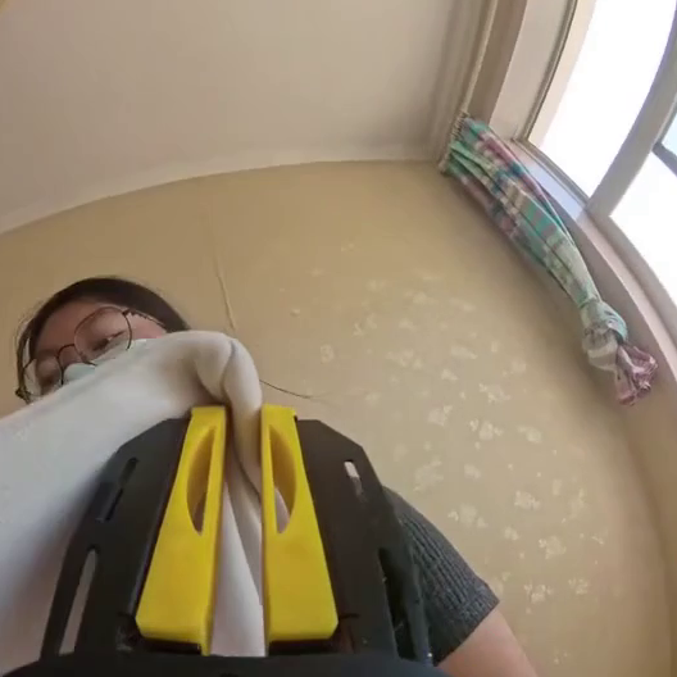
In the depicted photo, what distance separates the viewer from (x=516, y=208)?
1599 mm

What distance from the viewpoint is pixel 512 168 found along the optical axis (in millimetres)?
1589

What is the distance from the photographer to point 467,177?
185.8cm

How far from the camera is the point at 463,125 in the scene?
5.860ft

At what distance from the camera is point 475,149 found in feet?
5.73

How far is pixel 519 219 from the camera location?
5.231 ft

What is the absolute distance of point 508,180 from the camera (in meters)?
1.59

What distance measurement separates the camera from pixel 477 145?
5.697ft

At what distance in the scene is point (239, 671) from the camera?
0.125 feet
